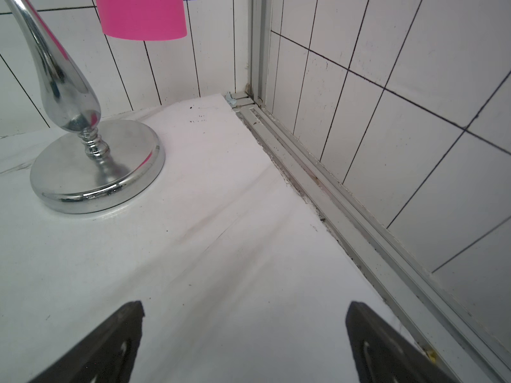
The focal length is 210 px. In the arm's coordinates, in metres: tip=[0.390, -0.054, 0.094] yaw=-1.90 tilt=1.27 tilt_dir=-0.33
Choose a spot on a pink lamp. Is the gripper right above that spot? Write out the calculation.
Pink lamp: pixel (152, 20)
Where the gripper would land: (246, 356)
Error right in the image ≈ -0.089 m
Error up in the image ≈ 0.214 m
Image right, in the arm's axes = (cos(yaw), sin(yaw)) = (cos(-1.90), sin(-1.90)) = (-0.323, -0.946)
Image up, in the arm's axes = (-sin(yaw), cos(yaw)) = (0.946, -0.323)
Move = error right × image right + error up × image up = -0.089 × (-0.323, -0.946) + 0.214 × (0.946, -0.323) = (0.231, 0.015) m
Goal = tip + move = (0.390, -0.054) + (0.231, 0.015) = (0.621, -0.039) m
Length of the move = √(0.231² + 0.015²) = 0.231 m
Lined up (within 0.02 m)? 0.231 ≥ 0.02, so no
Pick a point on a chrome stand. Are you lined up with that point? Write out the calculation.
Chrome stand: pixel (84, 180)
Where the gripper would land: (246, 356)
Error right in the image ≈ -0.179 m
Error up in the image ≈ 0.145 m
Image right, in the arm's axes = (cos(yaw), sin(yaw)) = (cos(-1.90), sin(-1.90)) = (-0.323, -0.946)
Image up, in the arm's axes = (-sin(yaw), cos(yaw)) = (0.946, -0.323)
Move = error right × image right + error up × image up = -0.179 × (-0.323, -0.946) + 0.145 × (0.946, -0.323) = (0.195, 0.122) m
Goal = tip + move = (0.390, -0.054) + (0.195, 0.122) = (0.585, 0.068) m
Length of the move = √(0.195² + 0.122²) = 0.230 m
Lined up (within 0.02 m)? 0.230 ≥ 0.02, so no
